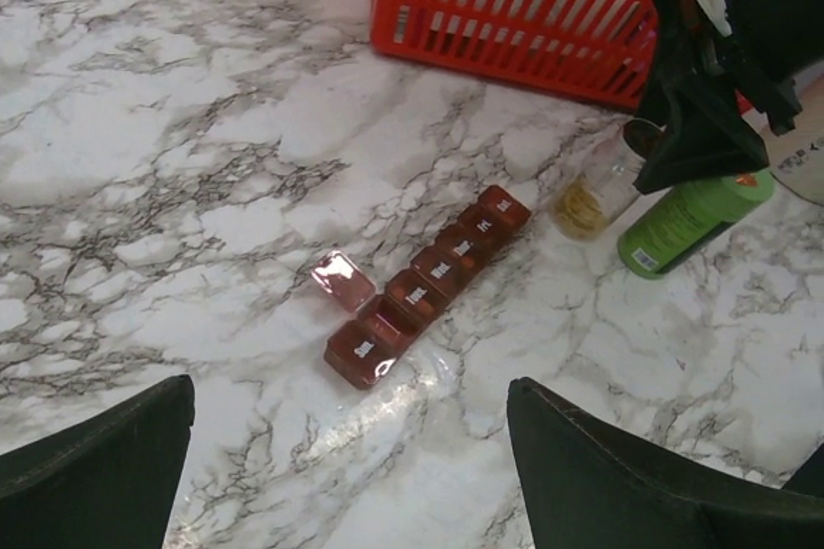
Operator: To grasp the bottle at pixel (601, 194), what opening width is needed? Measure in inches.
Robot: 1.8 in
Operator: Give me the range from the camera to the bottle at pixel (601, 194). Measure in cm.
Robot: 41.9 cm
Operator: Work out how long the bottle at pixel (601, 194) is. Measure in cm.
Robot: 10.0 cm
